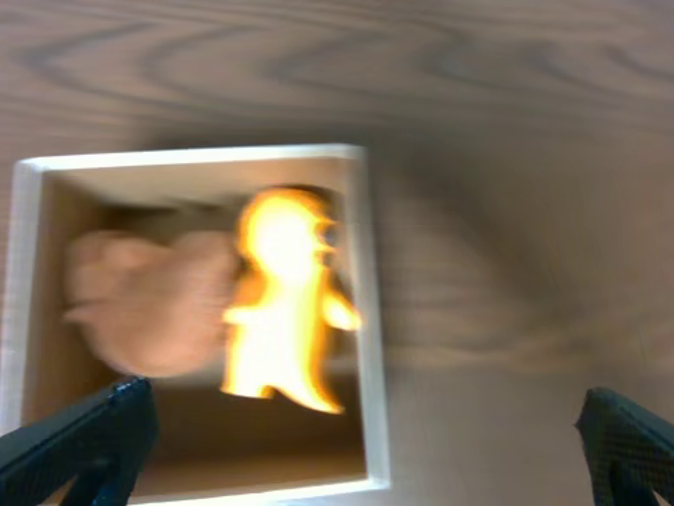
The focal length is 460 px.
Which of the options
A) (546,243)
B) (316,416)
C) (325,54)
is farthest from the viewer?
(325,54)

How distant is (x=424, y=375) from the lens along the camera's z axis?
33.8 centimetres

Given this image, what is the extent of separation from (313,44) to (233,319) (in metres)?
0.252

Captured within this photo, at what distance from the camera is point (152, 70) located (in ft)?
1.275

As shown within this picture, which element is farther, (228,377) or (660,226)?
(660,226)

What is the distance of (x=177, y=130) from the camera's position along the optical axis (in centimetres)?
37.8

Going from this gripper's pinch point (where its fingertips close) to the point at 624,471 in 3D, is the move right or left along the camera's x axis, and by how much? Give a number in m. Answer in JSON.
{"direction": "right", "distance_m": 0.047}

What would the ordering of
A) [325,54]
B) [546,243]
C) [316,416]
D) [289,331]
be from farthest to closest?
1. [325,54]
2. [546,243]
3. [316,416]
4. [289,331]

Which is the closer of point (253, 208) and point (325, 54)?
point (253, 208)

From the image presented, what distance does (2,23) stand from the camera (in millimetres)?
397

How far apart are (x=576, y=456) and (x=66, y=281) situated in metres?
0.367

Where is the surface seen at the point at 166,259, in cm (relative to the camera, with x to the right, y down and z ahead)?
(-10.0, 0.4, 27.4)

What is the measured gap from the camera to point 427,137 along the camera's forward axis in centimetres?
37.8

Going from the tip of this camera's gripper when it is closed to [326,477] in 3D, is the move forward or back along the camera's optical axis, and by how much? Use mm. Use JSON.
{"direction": "forward", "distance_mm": 166}

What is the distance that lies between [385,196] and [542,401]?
0.198 metres

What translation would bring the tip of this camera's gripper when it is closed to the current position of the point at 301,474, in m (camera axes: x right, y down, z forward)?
(-0.026, 0.097, 0.177)

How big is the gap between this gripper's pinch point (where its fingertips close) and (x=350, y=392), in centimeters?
25.0

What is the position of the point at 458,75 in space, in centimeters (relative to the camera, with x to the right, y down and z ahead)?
(10.7, -15.5, 39.1)

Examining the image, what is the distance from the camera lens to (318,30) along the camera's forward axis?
0.398 m

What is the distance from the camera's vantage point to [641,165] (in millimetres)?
374

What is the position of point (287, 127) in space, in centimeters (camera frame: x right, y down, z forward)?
(-4.0, -10.4, 37.9)

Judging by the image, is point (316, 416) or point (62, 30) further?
point (62, 30)

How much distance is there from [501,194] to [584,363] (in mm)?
147

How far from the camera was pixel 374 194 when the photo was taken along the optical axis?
367 millimetres

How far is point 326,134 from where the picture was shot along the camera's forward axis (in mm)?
378

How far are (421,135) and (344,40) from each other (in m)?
0.110

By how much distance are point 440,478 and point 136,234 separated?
288 millimetres
